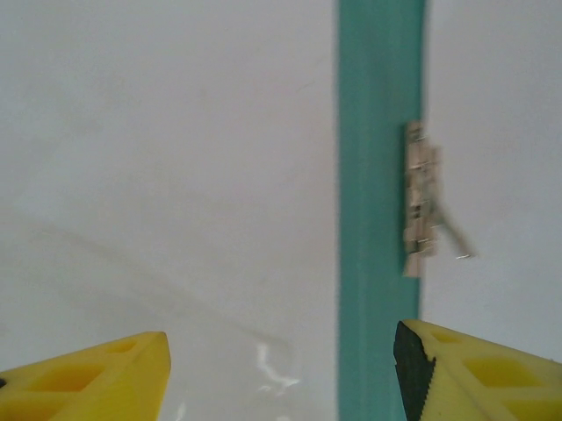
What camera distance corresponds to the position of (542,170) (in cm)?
25.2

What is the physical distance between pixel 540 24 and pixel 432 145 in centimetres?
12.7

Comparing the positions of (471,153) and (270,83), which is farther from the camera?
(471,153)

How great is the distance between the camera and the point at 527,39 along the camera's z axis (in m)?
0.241

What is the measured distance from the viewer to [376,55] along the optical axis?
0.207m

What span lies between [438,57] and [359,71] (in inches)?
2.32

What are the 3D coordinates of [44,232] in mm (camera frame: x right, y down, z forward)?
(-111, 10, 163)

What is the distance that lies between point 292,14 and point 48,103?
13.4 cm

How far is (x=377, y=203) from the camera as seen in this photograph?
21.3cm

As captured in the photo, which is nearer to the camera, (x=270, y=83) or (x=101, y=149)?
(x=101, y=149)

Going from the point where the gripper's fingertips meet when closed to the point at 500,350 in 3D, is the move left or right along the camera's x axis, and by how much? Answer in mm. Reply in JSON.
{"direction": "right", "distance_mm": 46}

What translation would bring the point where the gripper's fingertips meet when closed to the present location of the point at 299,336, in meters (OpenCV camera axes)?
(0.012, 0.039, 0.109)

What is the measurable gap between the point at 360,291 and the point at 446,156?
0.105 m

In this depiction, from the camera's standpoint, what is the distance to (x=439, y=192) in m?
0.226

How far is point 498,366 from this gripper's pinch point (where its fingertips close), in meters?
0.050

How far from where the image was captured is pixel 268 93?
0.622 ft

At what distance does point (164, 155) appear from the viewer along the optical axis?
0.176 m

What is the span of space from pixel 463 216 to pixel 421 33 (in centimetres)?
12.2

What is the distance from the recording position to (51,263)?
0.164 metres

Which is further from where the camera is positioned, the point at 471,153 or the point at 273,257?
the point at 471,153

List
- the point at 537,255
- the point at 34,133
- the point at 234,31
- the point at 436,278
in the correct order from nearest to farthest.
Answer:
the point at 34,133
the point at 234,31
the point at 436,278
the point at 537,255

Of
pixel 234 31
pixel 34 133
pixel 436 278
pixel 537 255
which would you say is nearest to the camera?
pixel 34 133

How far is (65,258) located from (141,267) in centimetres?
3.5

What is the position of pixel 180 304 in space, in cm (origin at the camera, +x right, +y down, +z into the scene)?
(-5.1, 5.0, 18.3)

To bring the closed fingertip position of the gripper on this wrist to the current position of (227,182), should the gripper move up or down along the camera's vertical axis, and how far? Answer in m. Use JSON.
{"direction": "up", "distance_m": 0.050}

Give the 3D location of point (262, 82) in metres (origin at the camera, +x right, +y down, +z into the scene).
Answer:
(-0.008, -0.071, 0.188)

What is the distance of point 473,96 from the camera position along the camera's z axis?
230 mm
